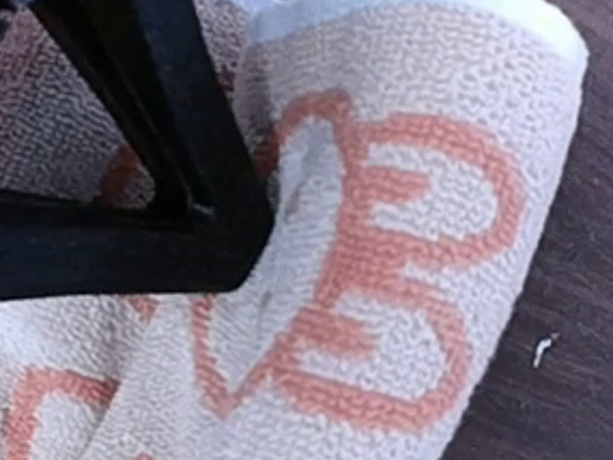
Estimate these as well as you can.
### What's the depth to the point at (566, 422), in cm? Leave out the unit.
15.3

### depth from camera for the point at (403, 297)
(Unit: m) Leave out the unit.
0.083

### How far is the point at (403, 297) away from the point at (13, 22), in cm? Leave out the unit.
9.5

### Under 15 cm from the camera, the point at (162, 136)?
yes

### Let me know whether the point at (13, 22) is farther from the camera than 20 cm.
no

